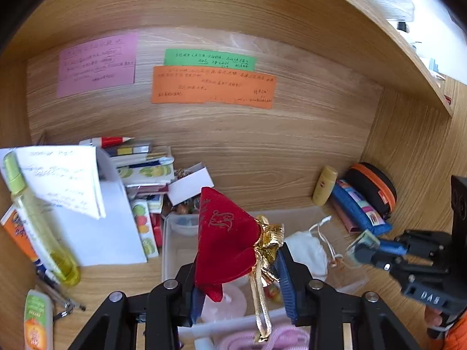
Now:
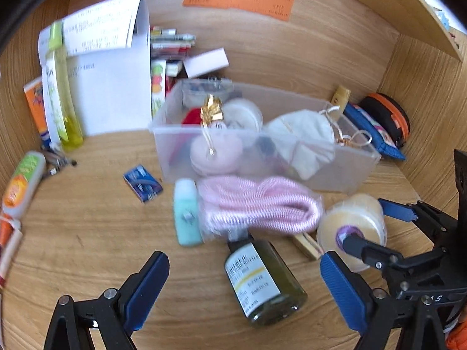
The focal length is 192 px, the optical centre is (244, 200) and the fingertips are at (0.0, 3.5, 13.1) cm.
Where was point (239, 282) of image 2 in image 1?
out of view
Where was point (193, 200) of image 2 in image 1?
out of view
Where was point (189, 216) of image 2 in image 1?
out of view
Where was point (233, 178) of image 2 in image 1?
[244, 337]
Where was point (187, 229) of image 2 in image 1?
out of view
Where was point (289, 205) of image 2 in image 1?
out of view
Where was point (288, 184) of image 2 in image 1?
[290, 329]
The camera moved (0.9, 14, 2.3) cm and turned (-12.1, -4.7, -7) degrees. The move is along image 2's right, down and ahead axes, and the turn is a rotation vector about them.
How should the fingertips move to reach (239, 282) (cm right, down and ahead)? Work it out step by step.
Same point in image 1: out of view, so can't triangulate
Depth by eye ≈ 11.2 cm
Right of the camera ≈ -0.3 cm
Down from the camera ≈ 5.2 cm
From the fingertips = (right, down, depth) - fingertips = (-0.3, 5.2, 11.2) - (0.0, 3.5, 13.1) = (-0.3, 1.7, -1.9) cm
Between the fingers? maybe
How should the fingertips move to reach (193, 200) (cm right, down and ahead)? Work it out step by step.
Same point in image 1: out of view, so can't triangulate
Depth by eye ≈ 17.5 cm
Right of the camera ≈ -4.8 cm
Down from the camera ≈ 0.0 cm
From the fingertips = (right, down, depth) - fingertips = (-4.8, 0.0, 17.5) - (0.0, 3.5, 13.1) = (-4.8, -3.5, 4.4) cm
Between the fingers? no
